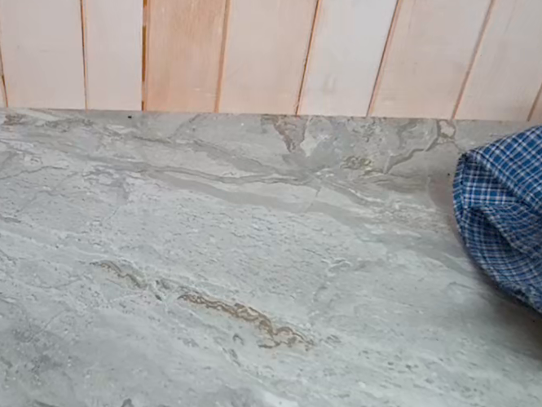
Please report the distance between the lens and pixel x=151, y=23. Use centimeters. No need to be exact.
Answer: around 44 cm
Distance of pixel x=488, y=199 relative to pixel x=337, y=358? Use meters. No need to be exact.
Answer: around 0.15 m
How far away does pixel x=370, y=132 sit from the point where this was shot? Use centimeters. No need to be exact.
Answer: around 46 cm
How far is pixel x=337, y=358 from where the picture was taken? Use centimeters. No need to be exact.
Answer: around 27 cm
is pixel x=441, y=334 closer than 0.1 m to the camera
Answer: no
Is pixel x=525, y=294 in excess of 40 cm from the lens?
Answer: no
